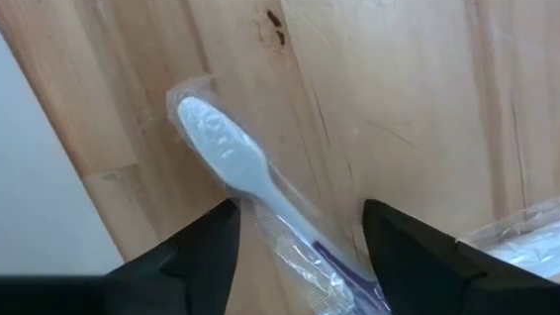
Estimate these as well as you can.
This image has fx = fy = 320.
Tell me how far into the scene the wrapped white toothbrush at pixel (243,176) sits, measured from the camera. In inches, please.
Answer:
It's about 4.1 inches away.
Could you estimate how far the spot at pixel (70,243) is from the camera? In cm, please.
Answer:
Roughly 11.7 centimetres.
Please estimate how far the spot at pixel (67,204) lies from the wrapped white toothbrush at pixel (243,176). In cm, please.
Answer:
Estimated: 6.6 centimetres.
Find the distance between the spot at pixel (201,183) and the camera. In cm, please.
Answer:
Approximately 10.9 centimetres.
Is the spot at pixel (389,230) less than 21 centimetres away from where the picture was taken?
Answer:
Yes.
